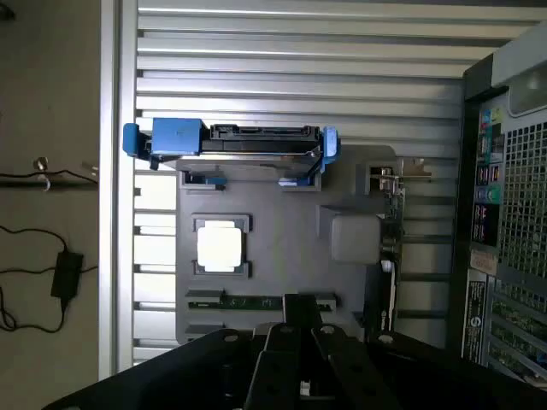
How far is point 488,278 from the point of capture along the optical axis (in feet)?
1.037

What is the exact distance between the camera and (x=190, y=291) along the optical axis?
1.095 ft

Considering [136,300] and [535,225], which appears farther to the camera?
[136,300]

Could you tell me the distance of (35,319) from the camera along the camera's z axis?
1.252 m

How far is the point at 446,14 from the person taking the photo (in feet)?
1.097

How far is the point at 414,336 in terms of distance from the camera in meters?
0.349

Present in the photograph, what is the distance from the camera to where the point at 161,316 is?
1.156 feet

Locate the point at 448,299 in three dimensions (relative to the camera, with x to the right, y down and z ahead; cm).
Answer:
(18.1, 9.4, 34.5)

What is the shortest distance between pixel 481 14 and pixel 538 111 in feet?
0.503

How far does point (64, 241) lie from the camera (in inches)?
48.37

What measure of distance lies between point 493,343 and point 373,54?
30.1 cm

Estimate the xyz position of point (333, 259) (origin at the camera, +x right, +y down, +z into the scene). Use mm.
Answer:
(36, 30, 201)

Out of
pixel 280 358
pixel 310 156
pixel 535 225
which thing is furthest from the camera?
pixel 535 225

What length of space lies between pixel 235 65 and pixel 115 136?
145 mm

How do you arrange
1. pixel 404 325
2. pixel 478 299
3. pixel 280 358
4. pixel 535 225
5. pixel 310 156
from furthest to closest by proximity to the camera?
pixel 404 325, pixel 478 299, pixel 535 225, pixel 310 156, pixel 280 358

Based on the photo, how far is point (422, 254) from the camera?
0.345 m

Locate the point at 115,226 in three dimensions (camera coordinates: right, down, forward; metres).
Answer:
(-0.165, 0.019, 0.353)

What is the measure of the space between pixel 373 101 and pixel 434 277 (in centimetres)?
19.1

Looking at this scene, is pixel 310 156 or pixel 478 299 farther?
pixel 478 299

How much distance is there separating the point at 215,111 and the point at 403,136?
19.3 cm

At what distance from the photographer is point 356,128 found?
340 mm

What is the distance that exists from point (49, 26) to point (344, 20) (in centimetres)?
131.8

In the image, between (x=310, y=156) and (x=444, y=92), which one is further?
(x=444, y=92)
